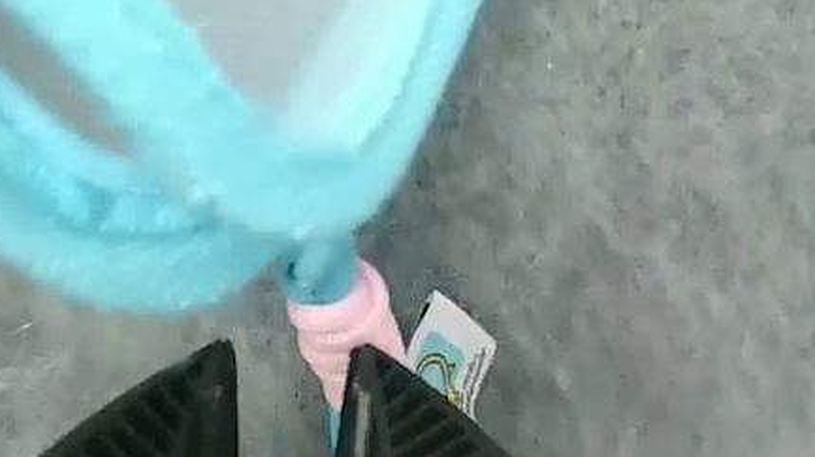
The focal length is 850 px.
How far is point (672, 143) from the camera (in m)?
0.201
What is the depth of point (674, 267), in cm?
19.9
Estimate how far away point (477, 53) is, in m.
0.191
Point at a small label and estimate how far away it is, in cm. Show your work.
Position in the image: (452, 350)
Edge pixels: (418, 325), (484, 378)
Size in the image = sqrt((484 - 418)^2 + (378 - 325)^2) = 85 px
Real size: about 1.9 cm
Distance from the camera = focal length * real size / size in the image = 850 * 1.9 / 85 = 19.0 cm
